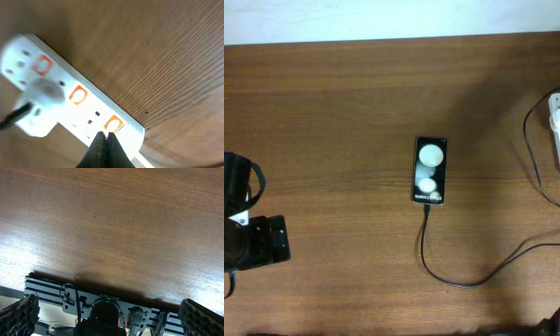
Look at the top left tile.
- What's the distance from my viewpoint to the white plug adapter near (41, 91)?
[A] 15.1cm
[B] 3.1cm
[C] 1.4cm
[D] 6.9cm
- [A]
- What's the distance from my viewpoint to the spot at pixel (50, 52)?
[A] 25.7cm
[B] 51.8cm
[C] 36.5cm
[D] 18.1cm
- [D]
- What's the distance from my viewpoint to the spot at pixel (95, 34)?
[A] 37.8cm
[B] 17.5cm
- [B]
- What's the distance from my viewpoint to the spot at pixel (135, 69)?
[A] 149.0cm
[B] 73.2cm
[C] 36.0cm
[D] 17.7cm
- [D]
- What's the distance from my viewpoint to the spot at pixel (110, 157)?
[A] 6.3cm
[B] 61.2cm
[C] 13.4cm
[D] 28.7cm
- [A]
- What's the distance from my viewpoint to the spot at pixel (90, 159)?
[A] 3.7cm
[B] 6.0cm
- [B]
